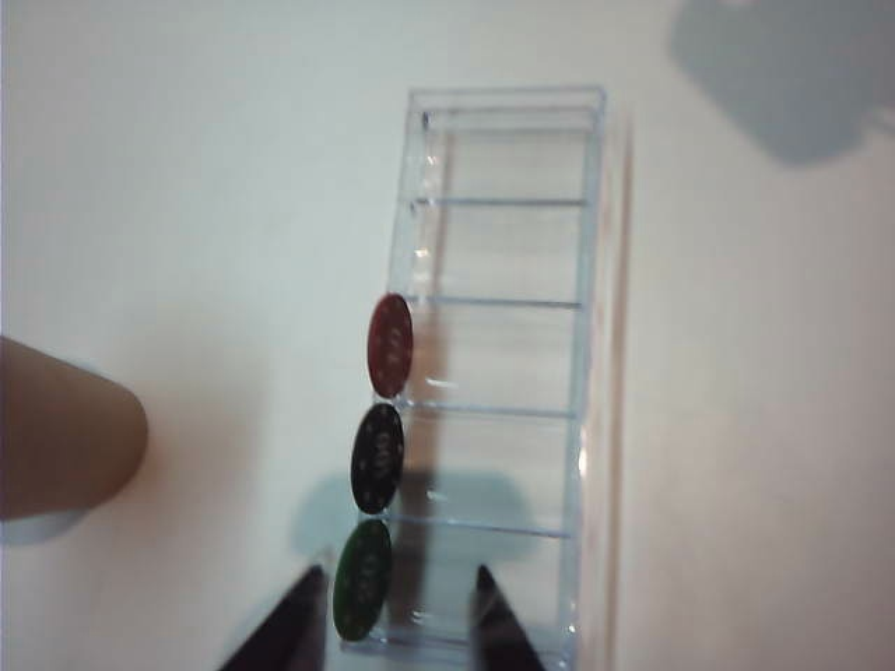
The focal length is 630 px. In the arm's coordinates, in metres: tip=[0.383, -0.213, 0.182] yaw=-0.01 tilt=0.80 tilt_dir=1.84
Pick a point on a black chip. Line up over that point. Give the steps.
Black chip: at (376, 456)
Going straight down, the gripper lands at: (535, 542)
Error right in the picture ≈ -0.049 m
Error up in the picture ≈ 0.028 m
Picture right, in the arm's axes = (cos(yaw), sin(yaw)) = (cos(-0.01), sin(-0.01)) = (1.000, -0.010)
Picture up, in the arm's axes = (-sin(yaw), cos(yaw)) = (0.010, 1.000)
Move = error right · picture right + error up · picture up = -0.049 · (1.000, -0.010) + 0.028 · (0.010, 1.000) = (-0.049, 0.028) m
New position = tip + move = (0.383, -0.213) + (-0.049, 0.028) = (0.334, -0.185) m
Length of the move = √((-0.049)² + 0.028²) = 0.056 m
Lined up already (within 0.02 m)? 0.056 ≥ 0.02, so no
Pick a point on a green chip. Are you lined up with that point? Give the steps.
Green chip: at (364, 597)
Going straight down, the gripper lands at: (535, 542)
Error right in the picture ≈ -0.052 m
Error up in the picture ≈ -0.018 m
Picture right, in the arm's axes = (cos(yaw), sin(yaw)) = (cos(-0.01), sin(-0.01)) = (1.000, -0.010)
Picture up, in the arm's axes = (-sin(yaw), cos(yaw)) = (0.010, 1.000)
Move = error right · picture right + error up · picture up = -0.052 · (1.000, -0.010) + (-0.018) · (0.010, 1.000) = (-0.052, -0.017) m
New position = tip + move = (0.383, -0.213) + (-0.052, -0.017) = (0.331, -0.230) m
Length of the move = √((-0.052)² + (-0.017)²) = 0.055 m
Lined up (within 0.02 m)? 0.055 ≥ 0.02, so no
